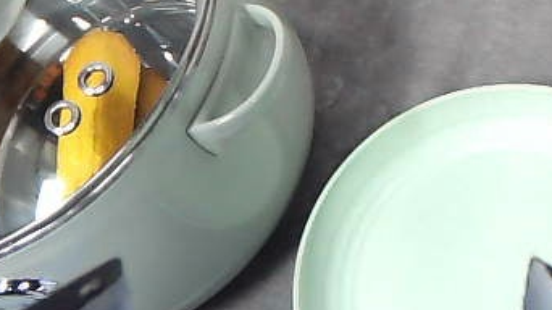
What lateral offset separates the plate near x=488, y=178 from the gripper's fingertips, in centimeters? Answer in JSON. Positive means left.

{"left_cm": -8.7}

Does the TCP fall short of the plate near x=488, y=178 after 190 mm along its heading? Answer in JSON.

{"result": true}

